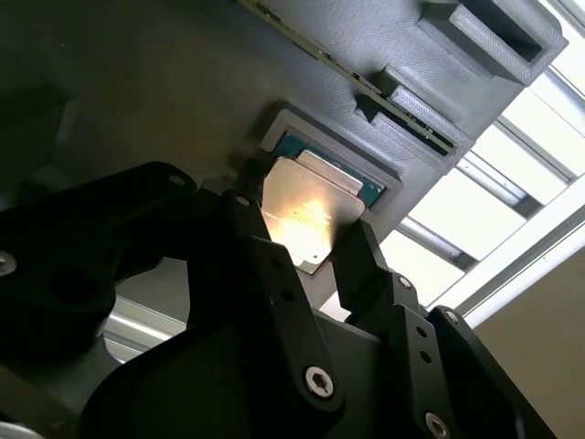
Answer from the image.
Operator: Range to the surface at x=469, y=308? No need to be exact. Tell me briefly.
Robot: About 0.21 m from the camera.
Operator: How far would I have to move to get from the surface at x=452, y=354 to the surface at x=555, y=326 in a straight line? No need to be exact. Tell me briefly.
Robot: Close to 0.17 m.
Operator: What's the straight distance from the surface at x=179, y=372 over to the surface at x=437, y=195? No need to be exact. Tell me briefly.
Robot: Somewhere around 0.14 m.
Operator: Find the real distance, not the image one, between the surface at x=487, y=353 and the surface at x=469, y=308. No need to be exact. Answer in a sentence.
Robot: The distance is about 0.12 m.
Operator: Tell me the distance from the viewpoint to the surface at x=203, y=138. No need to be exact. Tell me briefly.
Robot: Somewhere near 0.15 m.
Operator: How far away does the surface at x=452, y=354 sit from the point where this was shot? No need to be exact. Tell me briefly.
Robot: Depth: 0.10 m.
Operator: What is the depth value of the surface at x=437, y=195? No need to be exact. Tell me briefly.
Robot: 0.17 m, roughly.
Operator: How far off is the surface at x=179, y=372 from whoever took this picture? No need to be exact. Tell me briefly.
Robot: Maybe 0.06 m.
